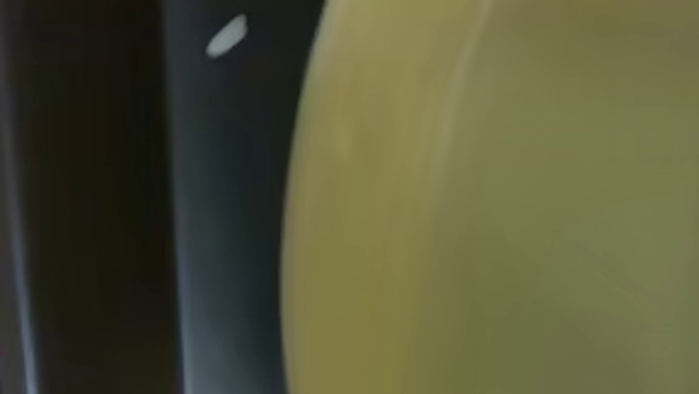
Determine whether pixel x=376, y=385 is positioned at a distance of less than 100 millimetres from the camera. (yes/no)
yes
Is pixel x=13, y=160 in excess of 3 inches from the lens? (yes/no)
yes
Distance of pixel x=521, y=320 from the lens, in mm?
The depth is 85 millimetres.
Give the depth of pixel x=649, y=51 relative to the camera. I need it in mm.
I'd estimate 77 millimetres.
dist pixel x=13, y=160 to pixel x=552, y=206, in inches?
It comes to 2.6 inches.
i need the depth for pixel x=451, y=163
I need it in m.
The depth is 0.083 metres.
